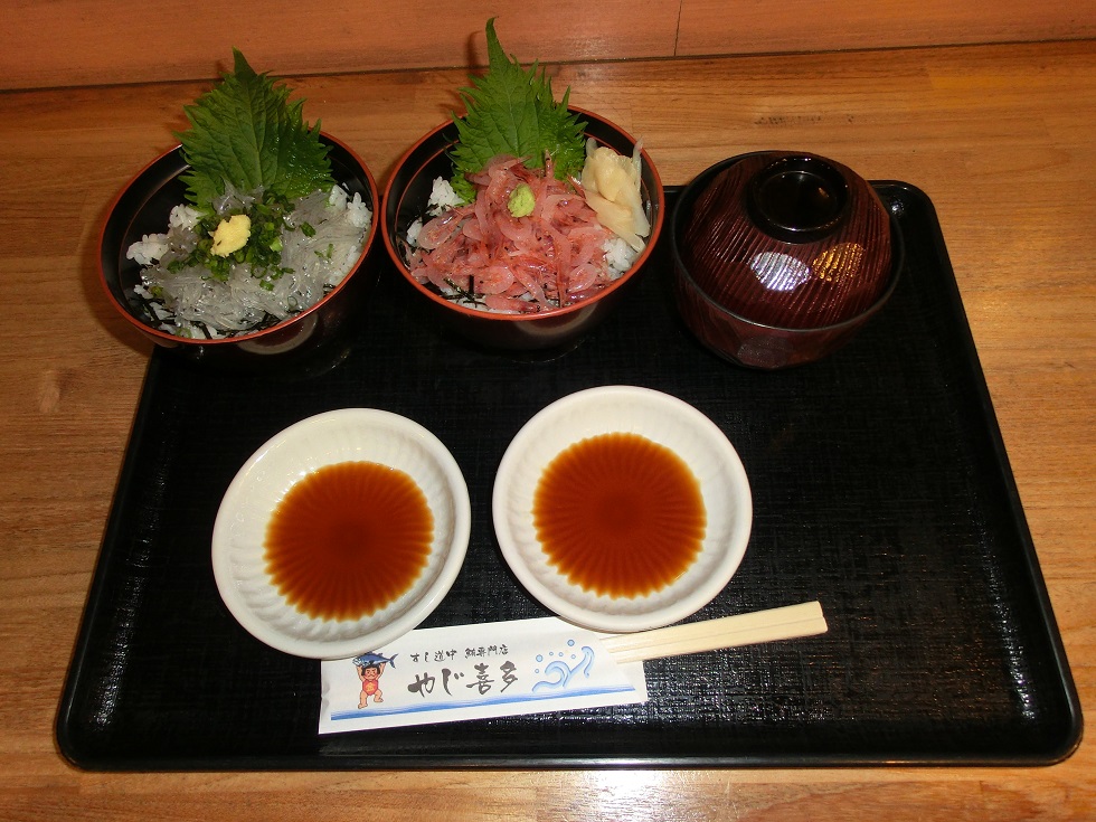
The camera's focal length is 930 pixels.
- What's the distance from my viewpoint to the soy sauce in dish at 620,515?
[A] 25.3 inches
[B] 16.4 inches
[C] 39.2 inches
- B
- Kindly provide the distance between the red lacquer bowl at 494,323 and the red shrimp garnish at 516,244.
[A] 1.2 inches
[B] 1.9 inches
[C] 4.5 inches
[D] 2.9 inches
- B
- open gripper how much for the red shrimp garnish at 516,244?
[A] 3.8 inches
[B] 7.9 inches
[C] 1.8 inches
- A
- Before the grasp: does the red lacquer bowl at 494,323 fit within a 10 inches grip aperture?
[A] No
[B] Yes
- B
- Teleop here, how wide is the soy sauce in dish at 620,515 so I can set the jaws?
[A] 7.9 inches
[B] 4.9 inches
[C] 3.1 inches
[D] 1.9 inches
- C
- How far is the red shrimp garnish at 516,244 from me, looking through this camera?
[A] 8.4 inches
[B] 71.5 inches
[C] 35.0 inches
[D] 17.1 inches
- D
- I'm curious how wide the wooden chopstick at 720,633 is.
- 0.5 inches.
